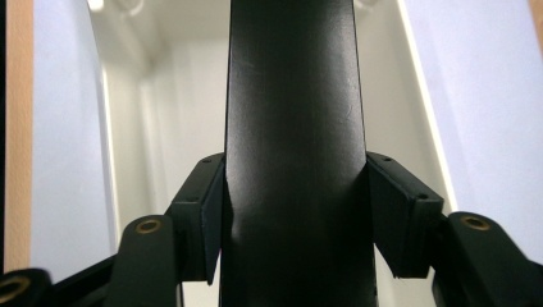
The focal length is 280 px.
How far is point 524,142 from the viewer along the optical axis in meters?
0.300

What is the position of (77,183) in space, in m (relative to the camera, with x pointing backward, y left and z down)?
(-0.204, 0.143, 0.022)

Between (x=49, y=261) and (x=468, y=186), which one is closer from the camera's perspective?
(x=49, y=261)

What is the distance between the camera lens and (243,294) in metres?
0.079

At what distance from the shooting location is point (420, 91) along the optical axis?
0.184 metres

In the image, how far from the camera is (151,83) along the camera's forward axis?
0.226 metres

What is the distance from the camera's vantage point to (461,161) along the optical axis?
280 mm

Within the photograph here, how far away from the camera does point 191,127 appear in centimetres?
22.7

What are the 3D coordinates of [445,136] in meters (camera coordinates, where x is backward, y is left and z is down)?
(-0.280, -0.176, -0.017)

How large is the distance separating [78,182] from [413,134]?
244 mm

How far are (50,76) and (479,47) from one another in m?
0.416

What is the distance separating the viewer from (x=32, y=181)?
0.650 feet

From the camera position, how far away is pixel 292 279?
8.0 centimetres

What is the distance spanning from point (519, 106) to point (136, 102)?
15.38 inches

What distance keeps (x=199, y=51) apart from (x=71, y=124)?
114 millimetres

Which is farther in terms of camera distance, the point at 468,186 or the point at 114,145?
the point at 468,186

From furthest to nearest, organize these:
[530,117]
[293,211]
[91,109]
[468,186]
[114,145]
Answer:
[530,117]
[468,186]
[91,109]
[114,145]
[293,211]

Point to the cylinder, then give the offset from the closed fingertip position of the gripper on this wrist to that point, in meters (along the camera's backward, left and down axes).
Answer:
(291,128), offset (0.021, 0.002, -0.015)
